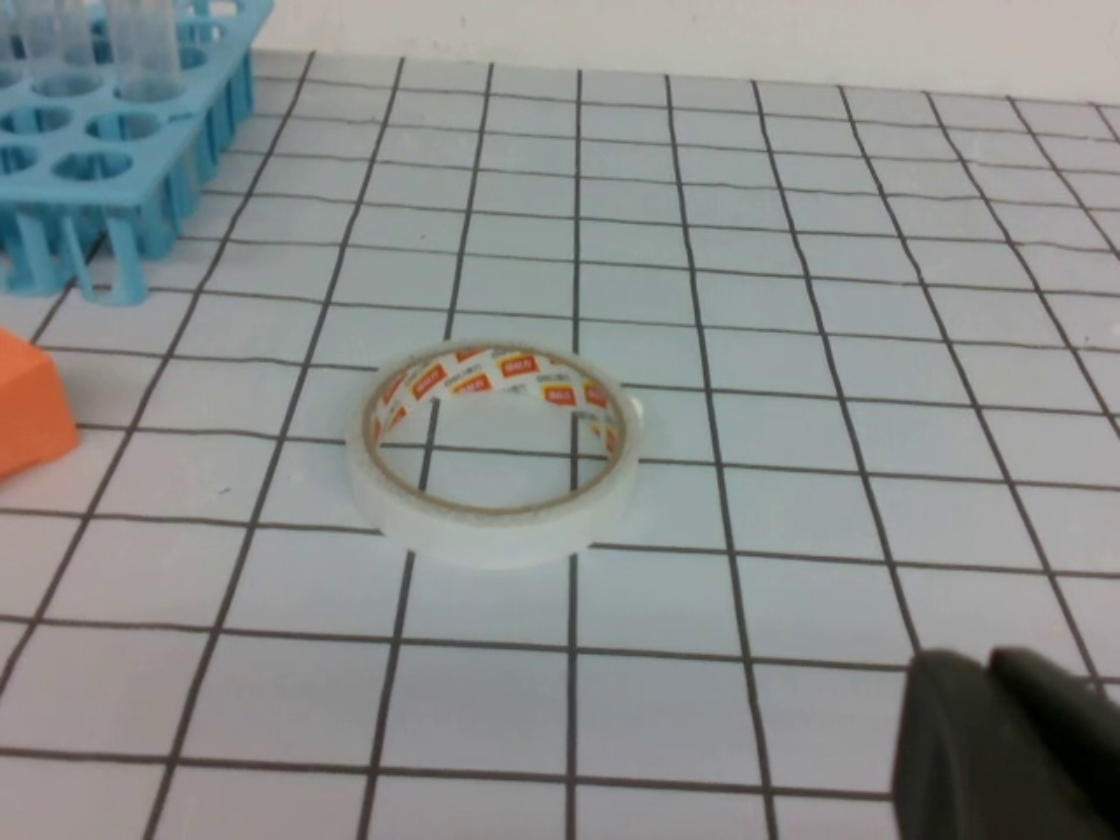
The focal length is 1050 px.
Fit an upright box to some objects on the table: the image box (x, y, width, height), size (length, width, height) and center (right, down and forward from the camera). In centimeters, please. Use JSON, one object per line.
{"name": "white tape roll", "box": [346, 340, 296, 229], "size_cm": [8.7, 8.6, 1.8], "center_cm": [-2.0, 0.9, 33.2]}

